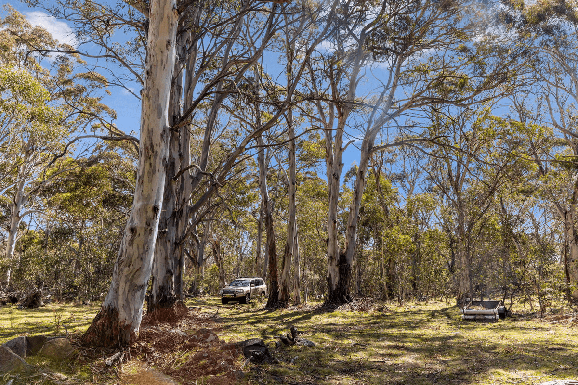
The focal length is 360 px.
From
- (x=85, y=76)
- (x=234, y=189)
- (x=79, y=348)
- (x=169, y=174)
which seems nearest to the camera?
(x=79, y=348)

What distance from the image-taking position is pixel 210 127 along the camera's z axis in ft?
30.3

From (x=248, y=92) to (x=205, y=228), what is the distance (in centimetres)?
1363

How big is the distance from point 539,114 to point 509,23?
20.5ft

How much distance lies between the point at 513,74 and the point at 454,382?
9597mm

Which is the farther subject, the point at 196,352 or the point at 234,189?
the point at 234,189

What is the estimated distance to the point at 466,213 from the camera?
1301 centimetres

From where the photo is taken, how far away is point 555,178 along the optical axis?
12.1m

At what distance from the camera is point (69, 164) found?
1573 centimetres

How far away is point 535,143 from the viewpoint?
12.3 meters

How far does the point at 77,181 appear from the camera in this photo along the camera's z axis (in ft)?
60.2

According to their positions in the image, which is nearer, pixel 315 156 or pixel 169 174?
pixel 169 174

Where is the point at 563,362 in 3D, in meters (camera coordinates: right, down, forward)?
(3.99, 2.47, 5.16)

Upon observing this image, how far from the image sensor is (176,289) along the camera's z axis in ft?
27.1

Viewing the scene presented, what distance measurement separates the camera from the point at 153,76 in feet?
16.6

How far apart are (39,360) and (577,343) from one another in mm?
8420

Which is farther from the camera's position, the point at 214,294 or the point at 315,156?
the point at 214,294

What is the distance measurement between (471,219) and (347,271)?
4.42 m

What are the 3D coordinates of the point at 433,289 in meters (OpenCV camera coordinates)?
(7.49, 5.06, 18.44)

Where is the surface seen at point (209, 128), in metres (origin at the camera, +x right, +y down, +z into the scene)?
(-2.06, -1.66, 9.24)

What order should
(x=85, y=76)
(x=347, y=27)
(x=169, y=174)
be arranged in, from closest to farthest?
(x=169, y=174)
(x=347, y=27)
(x=85, y=76)

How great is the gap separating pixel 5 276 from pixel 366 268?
18286 millimetres

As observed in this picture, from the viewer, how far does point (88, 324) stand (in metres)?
8.06
